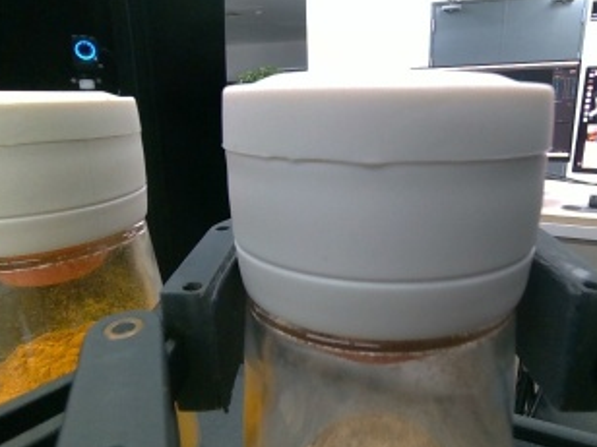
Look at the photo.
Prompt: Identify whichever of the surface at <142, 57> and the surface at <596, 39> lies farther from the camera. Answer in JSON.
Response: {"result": "surface at <596, 39>"}

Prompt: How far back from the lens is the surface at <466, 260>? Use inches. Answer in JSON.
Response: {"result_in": 2.6}

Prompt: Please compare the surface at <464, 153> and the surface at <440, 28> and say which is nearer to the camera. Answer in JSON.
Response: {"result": "surface at <464, 153>"}

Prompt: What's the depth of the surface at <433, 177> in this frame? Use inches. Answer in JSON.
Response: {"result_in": 2.4}

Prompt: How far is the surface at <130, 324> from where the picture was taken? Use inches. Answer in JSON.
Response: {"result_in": 3.0}

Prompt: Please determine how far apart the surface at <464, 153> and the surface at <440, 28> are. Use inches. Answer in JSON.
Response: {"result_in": 138.2}

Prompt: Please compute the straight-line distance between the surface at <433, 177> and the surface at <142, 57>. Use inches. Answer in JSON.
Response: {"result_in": 58.1}

